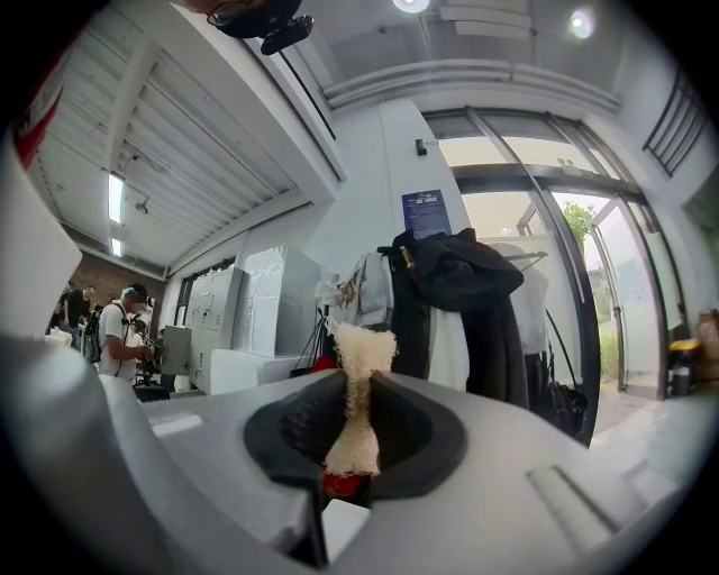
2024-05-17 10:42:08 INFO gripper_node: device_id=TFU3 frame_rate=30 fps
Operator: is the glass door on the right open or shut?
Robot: The glass door is open.
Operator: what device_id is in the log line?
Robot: The device_id is TFU3.
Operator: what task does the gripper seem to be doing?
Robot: Holding a beige scrubber
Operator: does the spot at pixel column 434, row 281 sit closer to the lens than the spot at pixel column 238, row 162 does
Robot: yes
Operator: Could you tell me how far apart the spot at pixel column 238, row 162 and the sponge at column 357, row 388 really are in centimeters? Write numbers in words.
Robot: two hundred seventeen centimetres
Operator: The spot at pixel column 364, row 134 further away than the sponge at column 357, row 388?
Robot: yes
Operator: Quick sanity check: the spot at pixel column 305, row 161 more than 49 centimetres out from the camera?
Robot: yes
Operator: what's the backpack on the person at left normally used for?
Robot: It's for carrying personal items on your back.
